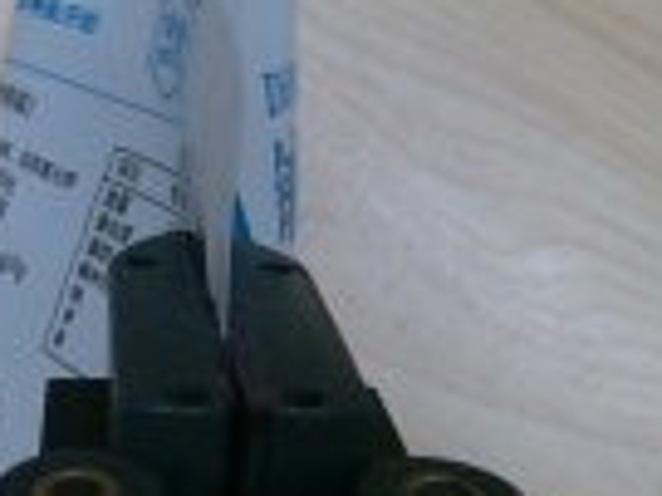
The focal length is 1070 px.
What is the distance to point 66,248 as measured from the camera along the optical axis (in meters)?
0.129

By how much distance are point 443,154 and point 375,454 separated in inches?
6.32

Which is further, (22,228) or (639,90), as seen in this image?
(639,90)

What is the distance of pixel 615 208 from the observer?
247 millimetres

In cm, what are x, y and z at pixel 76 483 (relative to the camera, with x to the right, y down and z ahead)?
(-1.8, 1.7, 7.4)

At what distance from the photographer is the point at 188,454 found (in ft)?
0.265

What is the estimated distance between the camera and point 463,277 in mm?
235

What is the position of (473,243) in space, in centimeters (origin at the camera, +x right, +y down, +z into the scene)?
(2.9, -0.1, 23.7)

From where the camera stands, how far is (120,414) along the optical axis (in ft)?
0.261

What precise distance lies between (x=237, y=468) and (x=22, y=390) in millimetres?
58

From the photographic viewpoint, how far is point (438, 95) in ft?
0.789

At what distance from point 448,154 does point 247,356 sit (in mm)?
155

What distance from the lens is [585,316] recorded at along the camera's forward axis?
24.1 cm

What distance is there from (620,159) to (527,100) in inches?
0.94

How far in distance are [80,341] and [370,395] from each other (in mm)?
55

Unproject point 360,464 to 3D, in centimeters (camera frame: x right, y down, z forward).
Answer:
(0.2, 1.6, 8.3)

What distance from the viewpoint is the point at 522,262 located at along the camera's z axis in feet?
0.785

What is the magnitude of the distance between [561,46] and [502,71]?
1.5 cm

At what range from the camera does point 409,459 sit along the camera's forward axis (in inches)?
3.22

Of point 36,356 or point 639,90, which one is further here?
point 639,90
